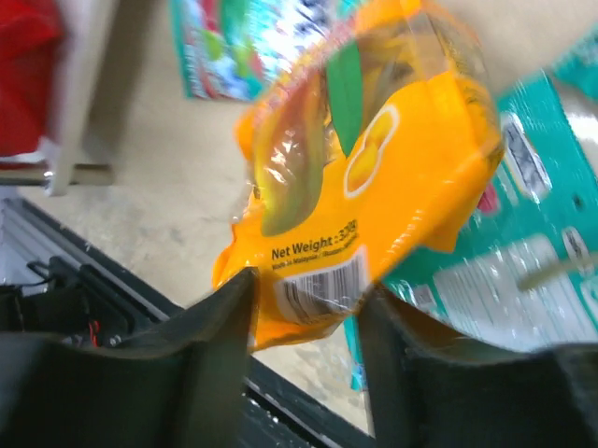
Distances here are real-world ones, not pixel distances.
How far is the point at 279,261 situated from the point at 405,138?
65 mm

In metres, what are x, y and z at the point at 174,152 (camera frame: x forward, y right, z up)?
(0.353, -0.127, 0.074)

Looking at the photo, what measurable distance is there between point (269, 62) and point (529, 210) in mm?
179

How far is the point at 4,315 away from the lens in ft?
1.205

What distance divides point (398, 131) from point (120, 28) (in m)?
0.381

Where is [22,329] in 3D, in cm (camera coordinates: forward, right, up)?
(38.5, -30.1, -10.6)

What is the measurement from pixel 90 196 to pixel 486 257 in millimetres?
454

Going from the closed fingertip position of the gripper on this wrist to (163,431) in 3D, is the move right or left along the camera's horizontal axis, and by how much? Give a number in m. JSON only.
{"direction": "left", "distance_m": 0.023}

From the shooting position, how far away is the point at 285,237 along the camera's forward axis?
0.151 meters

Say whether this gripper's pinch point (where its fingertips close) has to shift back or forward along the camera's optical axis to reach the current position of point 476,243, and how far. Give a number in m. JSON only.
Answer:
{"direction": "forward", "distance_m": 0.038}

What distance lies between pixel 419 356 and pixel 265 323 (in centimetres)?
9.2

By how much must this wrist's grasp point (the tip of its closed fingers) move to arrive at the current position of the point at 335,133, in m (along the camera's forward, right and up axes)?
(0.005, 0.014, 0.059)

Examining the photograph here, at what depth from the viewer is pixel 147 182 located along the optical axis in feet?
1.258

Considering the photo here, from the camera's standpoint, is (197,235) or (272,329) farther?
(197,235)

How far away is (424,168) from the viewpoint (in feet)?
0.392

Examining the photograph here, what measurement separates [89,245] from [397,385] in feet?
1.617

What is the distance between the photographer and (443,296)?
19.8 centimetres

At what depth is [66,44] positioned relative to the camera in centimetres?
31.7

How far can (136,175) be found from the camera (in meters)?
0.393

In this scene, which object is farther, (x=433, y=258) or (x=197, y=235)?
(x=197, y=235)

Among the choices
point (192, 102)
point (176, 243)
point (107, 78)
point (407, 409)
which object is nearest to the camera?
point (407, 409)

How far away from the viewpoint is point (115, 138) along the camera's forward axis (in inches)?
16.06

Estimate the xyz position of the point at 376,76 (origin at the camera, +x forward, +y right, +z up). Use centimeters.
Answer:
(14.6, 2.8, 6.1)

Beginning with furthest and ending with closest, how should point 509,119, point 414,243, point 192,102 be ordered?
point 192,102 → point 509,119 → point 414,243

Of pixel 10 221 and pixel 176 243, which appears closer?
pixel 176 243

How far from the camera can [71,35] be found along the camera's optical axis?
31.2 cm

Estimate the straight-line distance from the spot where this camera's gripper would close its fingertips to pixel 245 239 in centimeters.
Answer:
3.4
